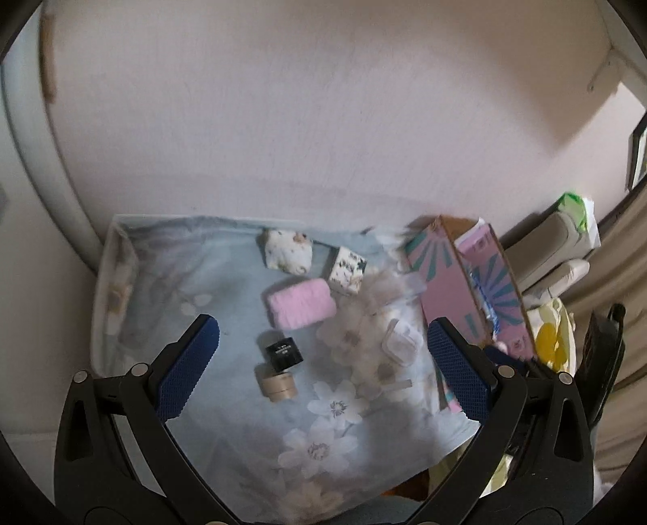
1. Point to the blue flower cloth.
(194, 283)
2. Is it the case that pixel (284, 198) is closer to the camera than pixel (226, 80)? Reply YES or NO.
NO
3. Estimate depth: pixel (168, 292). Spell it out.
Twenty-seven centimetres
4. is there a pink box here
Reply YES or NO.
YES
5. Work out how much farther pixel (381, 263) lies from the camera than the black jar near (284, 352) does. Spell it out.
Fourteen centimetres
